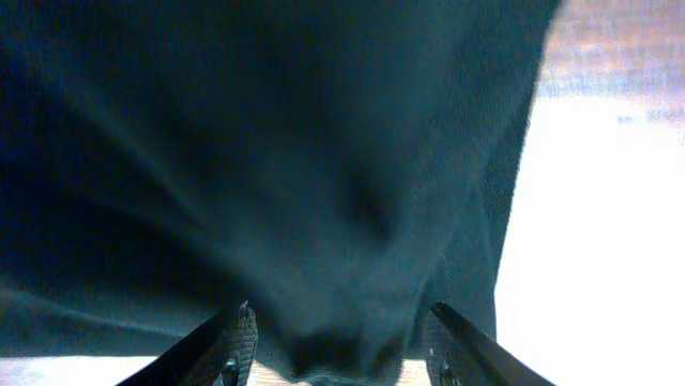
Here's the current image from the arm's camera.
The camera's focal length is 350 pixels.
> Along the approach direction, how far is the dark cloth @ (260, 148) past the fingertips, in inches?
1.3 in
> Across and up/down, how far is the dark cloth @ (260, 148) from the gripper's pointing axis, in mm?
left by 25 mm and up by 38 mm
